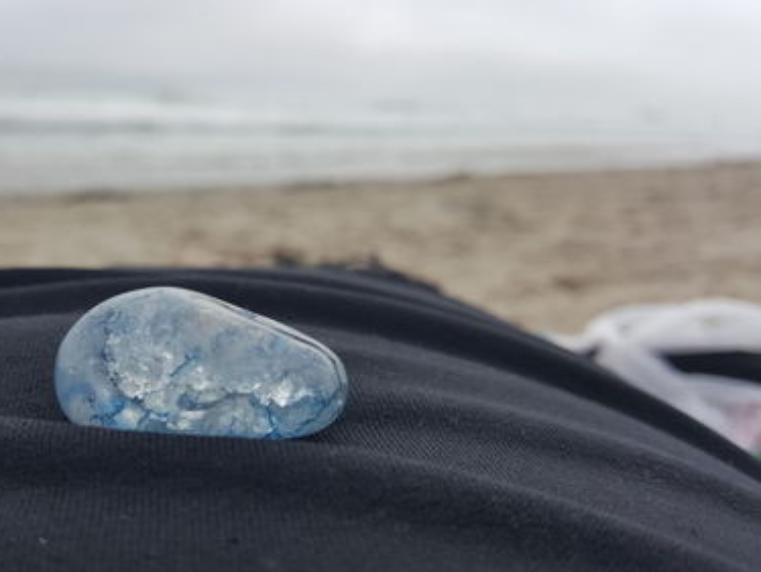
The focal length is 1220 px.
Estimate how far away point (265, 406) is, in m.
0.116
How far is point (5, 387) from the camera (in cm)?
12.5
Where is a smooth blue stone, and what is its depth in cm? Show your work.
Pixel: (196, 369)
Edge pixels: (57, 355), (346, 387)
Span in pixels = sqrt((346 - 57)^2 + (387 - 355)^2) = 291 px
Actual span ≈ 2.8 cm
Distance from the camera = focal length * actual span / span in pixels = 1220 * 2.8 / 291 = 11.7 cm
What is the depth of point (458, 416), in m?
0.127
